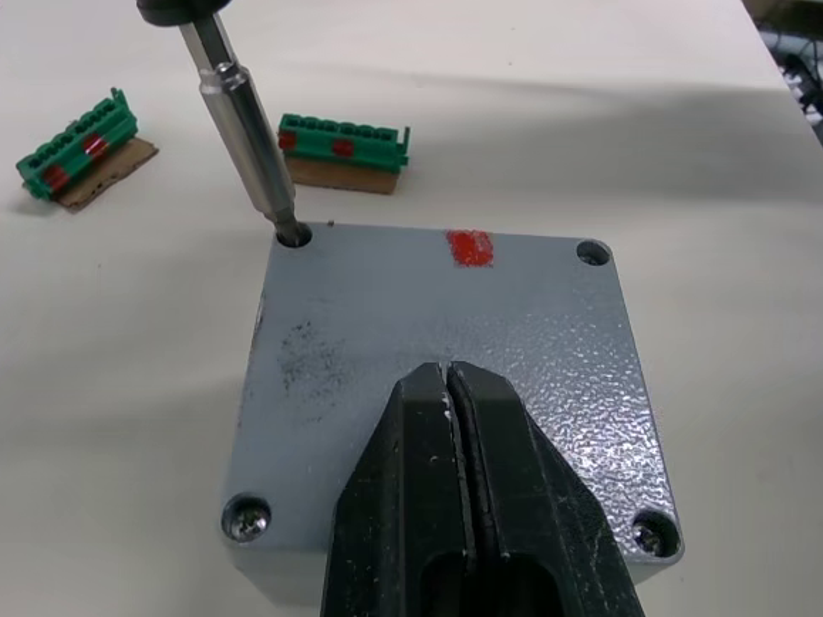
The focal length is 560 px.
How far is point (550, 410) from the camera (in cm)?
9.8
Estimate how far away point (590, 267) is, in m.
0.118
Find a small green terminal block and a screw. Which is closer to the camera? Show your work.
Small green terminal block: at (108, 125), depth ≈ 19.2 cm
Screw: at (246, 515), depth ≈ 8.5 cm
Comparison: 8.5 < 19.2
Closer to the camera: screw
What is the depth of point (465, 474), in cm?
6.8
